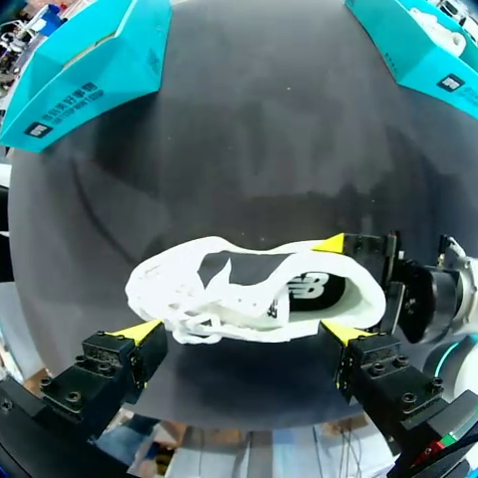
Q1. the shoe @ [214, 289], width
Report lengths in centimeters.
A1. Approx. 8.6 cm

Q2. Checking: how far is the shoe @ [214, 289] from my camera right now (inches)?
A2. Approx. 7.5 in

